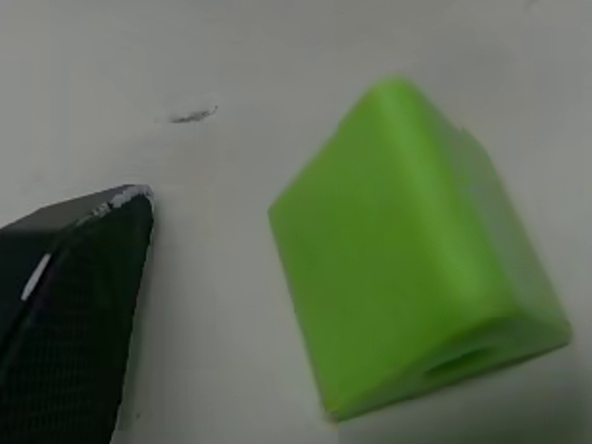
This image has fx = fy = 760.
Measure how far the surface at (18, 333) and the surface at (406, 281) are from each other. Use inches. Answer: My estimate is 1.4 in.
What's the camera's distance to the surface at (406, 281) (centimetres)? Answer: The camera is 7.5 cm from the surface at (406, 281).
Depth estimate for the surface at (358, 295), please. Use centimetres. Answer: Estimated at 8.1 cm.
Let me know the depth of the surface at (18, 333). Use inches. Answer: 2.6 in, roughly.
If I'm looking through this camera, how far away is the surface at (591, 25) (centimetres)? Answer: The camera is 10.8 cm from the surface at (591, 25).
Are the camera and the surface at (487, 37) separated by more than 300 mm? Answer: No.
